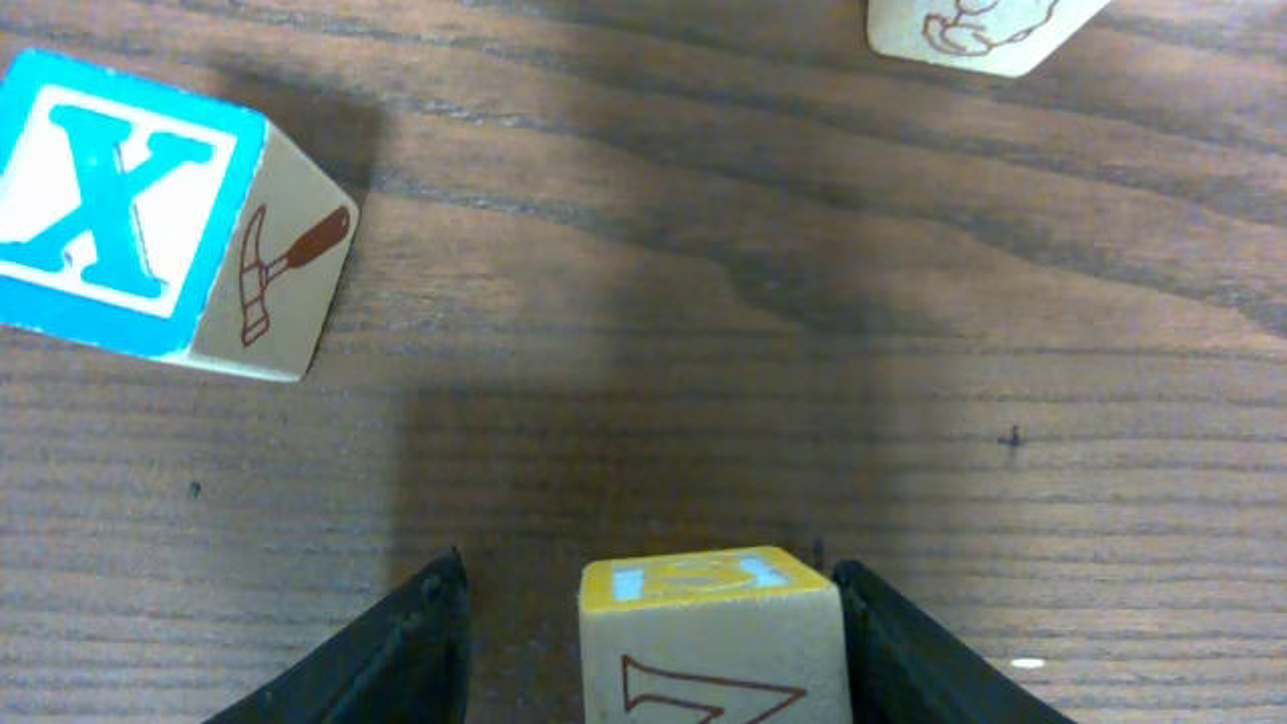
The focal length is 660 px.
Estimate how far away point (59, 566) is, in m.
0.096
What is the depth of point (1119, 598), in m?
0.107
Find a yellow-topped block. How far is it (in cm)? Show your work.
Position in the image: (712, 626)
Edge pixels: (582, 635), (841, 635)
Span in pixels = 841 - 582 = 259 px
Real span ~ 2.9 cm
Depth = focal length * real span / span in pixels = 660 * 2.9 / 259 = 7.4 cm
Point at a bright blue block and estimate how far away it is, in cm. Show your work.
Position in the image: (153, 147)
Edge pixels: (73, 338), (142, 79)
Span in pixels = sqrt((142 - 73)**2 + (338 - 79)**2) = 268 px
Real span ~ 3.0 cm
Depth = focal length * real span / span in pixels = 660 * 3.0 / 268 = 7.4 cm
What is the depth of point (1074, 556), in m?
0.107
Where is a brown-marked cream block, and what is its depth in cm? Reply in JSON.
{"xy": [990, 37], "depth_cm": 10.6}
